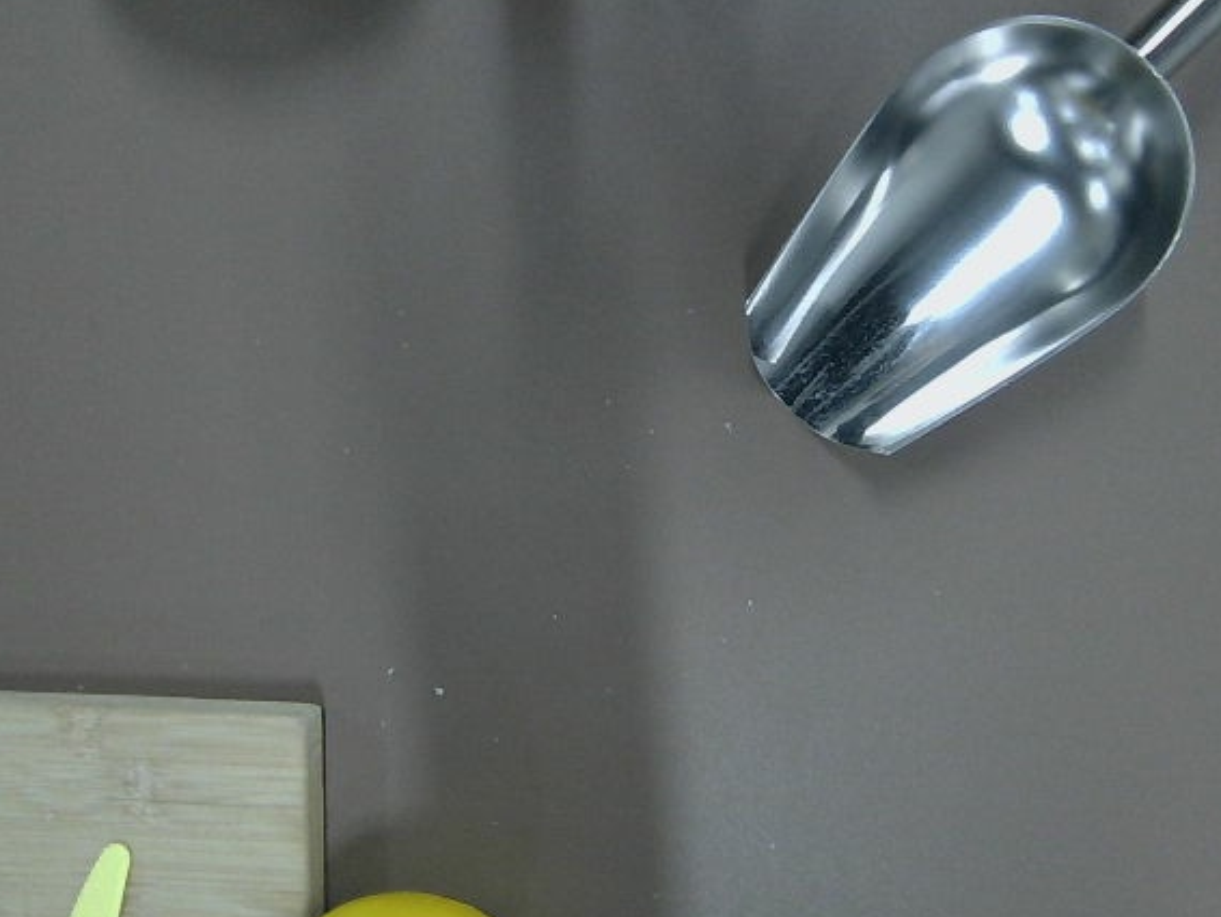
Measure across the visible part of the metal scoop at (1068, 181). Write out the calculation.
Real span ≈ 9.4 cm
Edges: (942, 48), (1154, 273)
Apparent span = √((1154 − 942)² + (273 − 48)²) = 309 px
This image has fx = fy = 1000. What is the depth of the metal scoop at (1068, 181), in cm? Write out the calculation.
Depth = focal length × real span / apparent span = 1000 × 9.4 / 309 = 30.4 cm
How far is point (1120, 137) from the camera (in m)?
0.303
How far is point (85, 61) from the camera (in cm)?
37.6
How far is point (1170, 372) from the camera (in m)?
0.339
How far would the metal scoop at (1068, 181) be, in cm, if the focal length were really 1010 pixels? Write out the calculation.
Depth = focal length × real span / apparent span = 1010 × 9.4 / 309 = 30.7 cm
